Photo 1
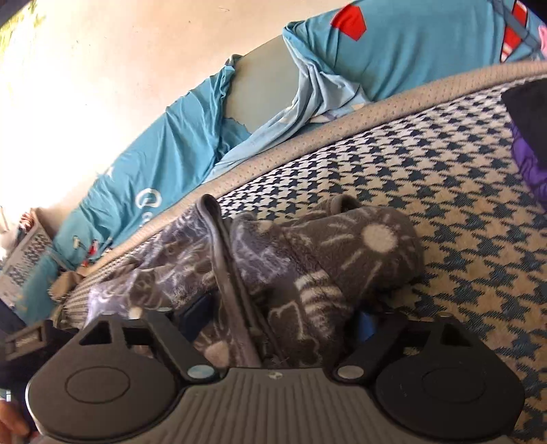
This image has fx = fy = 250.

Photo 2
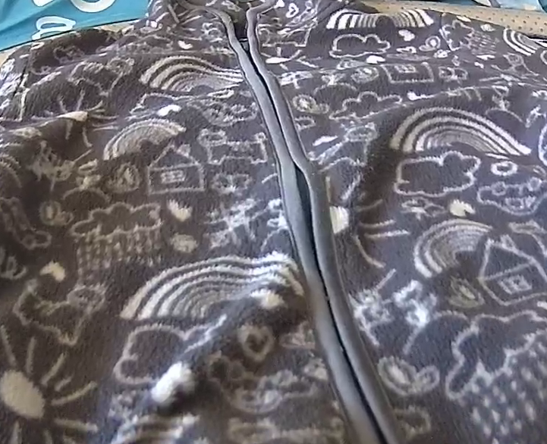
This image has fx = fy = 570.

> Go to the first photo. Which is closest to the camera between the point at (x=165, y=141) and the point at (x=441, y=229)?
the point at (x=441, y=229)
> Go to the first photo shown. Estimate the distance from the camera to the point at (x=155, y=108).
around 0.444 metres
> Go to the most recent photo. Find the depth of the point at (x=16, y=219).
around 0.210 metres
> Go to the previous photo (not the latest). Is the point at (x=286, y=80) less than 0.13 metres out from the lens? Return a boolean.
false
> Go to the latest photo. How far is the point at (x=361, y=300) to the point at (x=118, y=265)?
around 0.091 metres
